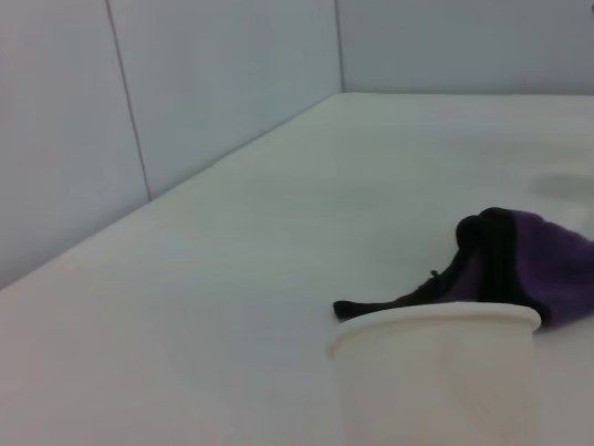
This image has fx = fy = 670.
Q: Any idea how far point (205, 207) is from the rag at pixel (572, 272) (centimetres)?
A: Around 30 centimetres.
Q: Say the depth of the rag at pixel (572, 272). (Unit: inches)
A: 15 inches or so.
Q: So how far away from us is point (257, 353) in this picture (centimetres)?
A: 36 centimetres or so.
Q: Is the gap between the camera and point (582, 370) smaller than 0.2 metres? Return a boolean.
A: False
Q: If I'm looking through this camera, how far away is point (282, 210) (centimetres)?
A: It's roughly 54 centimetres from the lens.
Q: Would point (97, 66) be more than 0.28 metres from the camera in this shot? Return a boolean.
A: True
